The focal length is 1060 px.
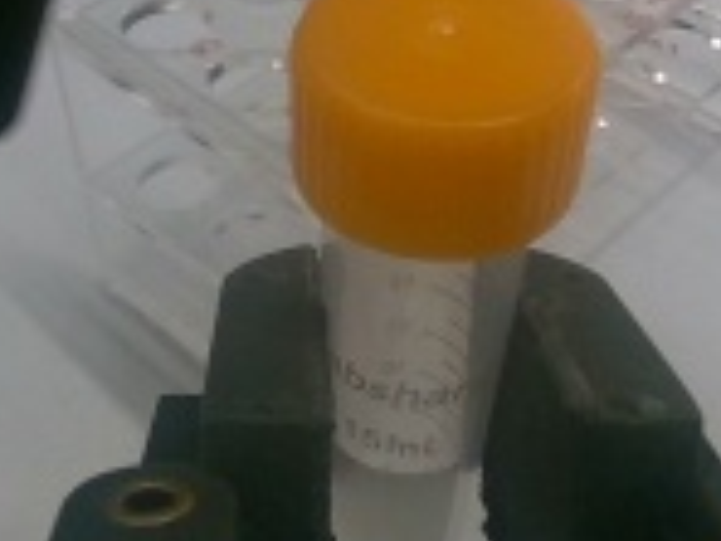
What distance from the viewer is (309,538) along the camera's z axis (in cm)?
7.5

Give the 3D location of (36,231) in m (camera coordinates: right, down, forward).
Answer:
(-0.080, -0.009, 0.262)

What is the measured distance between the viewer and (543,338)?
8.3 cm

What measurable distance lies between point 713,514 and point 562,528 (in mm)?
11

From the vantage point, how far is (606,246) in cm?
26.2

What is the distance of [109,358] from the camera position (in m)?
0.235

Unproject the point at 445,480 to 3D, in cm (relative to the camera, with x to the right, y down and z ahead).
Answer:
(0.7, 1.9, 9.3)

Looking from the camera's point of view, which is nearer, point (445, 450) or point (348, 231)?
point (348, 231)

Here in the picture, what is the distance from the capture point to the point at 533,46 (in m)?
0.063

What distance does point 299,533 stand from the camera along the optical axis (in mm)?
75

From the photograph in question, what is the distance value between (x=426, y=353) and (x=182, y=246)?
0.466 feet

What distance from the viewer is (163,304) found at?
245mm

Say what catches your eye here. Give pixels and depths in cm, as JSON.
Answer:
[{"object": "orange cap", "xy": [445, 70], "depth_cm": 6.2}]

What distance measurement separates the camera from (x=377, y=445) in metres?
0.088

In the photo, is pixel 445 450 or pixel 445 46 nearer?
pixel 445 46

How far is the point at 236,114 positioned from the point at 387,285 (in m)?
0.117
